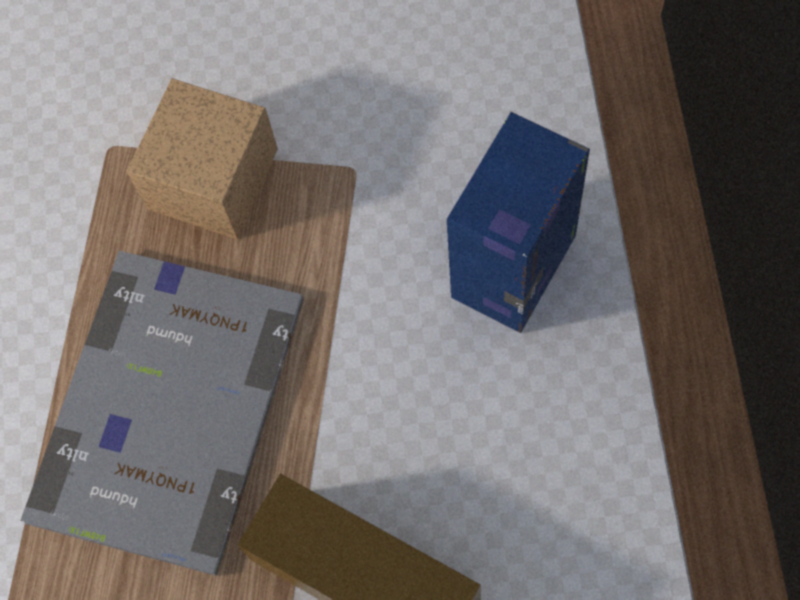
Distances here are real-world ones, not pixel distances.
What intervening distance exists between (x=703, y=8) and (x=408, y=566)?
1214 mm

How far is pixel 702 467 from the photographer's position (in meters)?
1.990

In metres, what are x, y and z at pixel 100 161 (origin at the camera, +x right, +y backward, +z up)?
(-0.255, -1.184, 0.118)

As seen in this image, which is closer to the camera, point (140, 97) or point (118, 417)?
point (118, 417)

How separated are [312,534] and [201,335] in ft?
0.675

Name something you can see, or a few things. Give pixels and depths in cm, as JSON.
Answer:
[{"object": "block", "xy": [343, 552], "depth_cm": 98.9}]

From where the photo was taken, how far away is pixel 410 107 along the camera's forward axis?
3.891 feet

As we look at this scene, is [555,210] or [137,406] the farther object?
[137,406]

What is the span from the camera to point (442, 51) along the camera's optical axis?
1.203 m

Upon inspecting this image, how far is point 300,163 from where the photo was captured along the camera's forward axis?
3.848 feet

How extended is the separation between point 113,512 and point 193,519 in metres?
0.062

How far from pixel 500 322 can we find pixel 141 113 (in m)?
0.362

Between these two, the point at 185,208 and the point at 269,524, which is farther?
the point at 185,208

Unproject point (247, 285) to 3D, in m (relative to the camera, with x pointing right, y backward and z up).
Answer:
(-0.123, -1.124, 0.012)

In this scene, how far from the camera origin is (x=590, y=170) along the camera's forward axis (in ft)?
3.793

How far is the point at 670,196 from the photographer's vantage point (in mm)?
2139

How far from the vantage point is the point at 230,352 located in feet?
3.625

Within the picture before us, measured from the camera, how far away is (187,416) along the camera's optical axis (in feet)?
3.571
